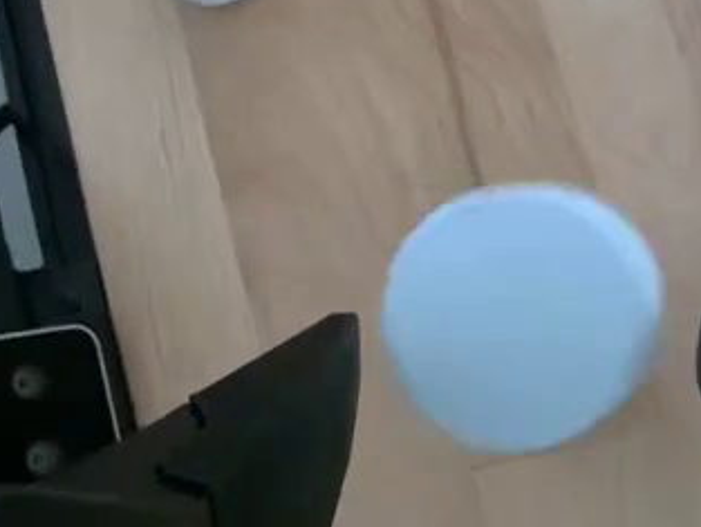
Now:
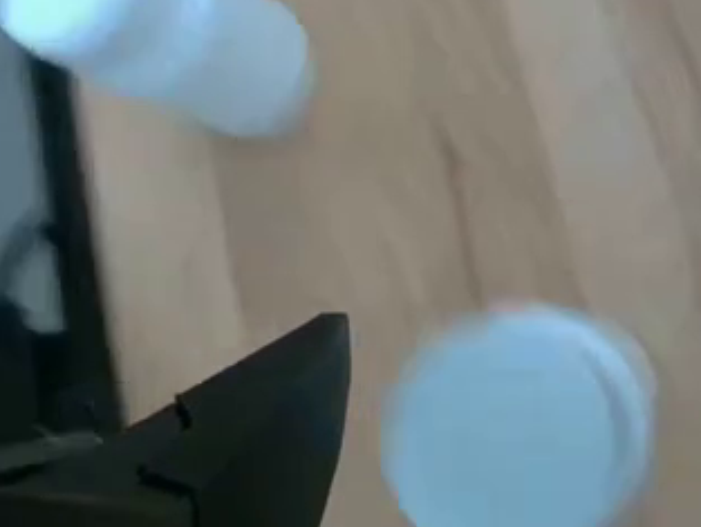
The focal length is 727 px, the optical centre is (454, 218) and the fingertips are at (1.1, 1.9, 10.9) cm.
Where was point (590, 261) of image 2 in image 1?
[597, 136]
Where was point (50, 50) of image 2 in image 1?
out of view
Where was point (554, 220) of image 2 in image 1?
[557, 91]
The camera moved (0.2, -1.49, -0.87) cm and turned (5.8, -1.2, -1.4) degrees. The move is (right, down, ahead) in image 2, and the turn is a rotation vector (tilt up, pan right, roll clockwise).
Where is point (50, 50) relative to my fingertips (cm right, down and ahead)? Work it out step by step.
In image 1: out of view, so can't triangulate
Estimated depth ≈ 14.3 cm
Right of the camera = (x - centre x) * depth / focal length = (50 - 454) * 14.3 / 727 = -7.9 cm
Down from the camera = (y - centre y) * depth / focal length = (50 - 218) * 14.3 / 727 = -3.3 cm
Offset = (right, down, depth) - fingertips = (-7.9, -3.3, 14.3) - (1.1, 1.9, 10.9) = (-9.0, -5.2, 3.4) cm
If I closed now, would that point be between the fingertips? no
